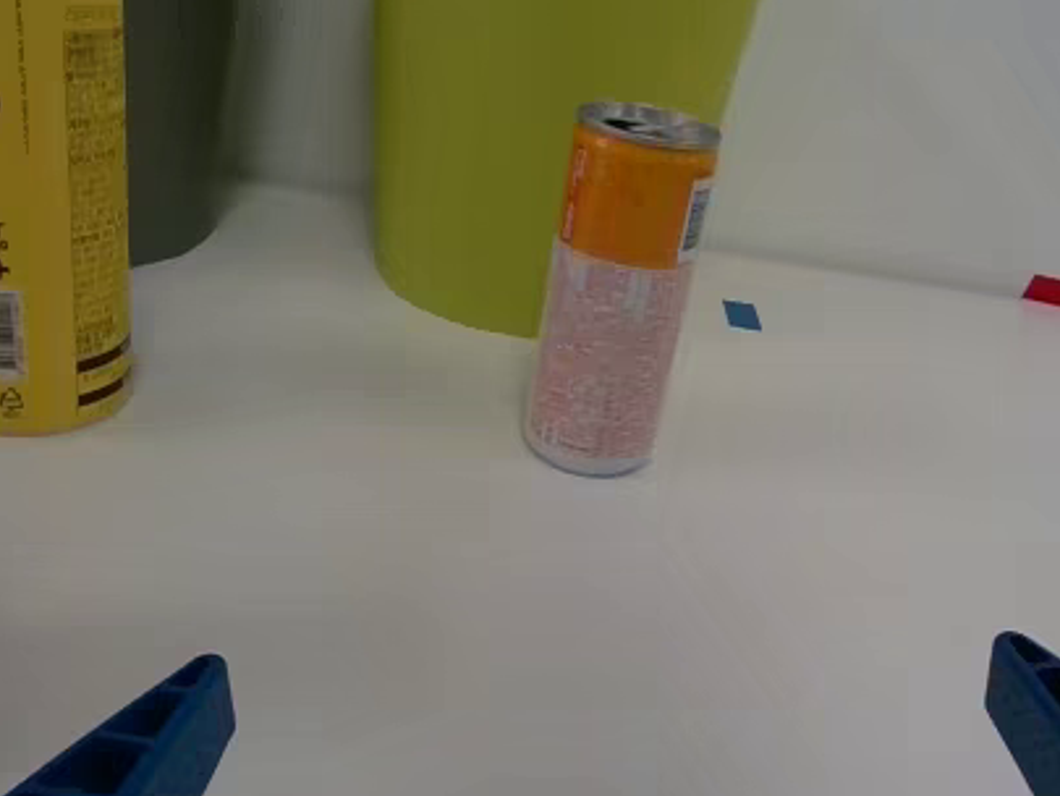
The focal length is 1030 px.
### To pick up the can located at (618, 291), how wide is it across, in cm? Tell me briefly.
The true width of the can located at (618, 291) is 5.1 cm.

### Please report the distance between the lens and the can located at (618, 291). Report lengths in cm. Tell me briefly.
From the lens, the can located at (618, 291) is about 35.9 cm away.

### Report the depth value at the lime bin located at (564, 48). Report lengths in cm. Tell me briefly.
The distance between the lens and the lime bin located at (564, 48) is 42.7 cm.

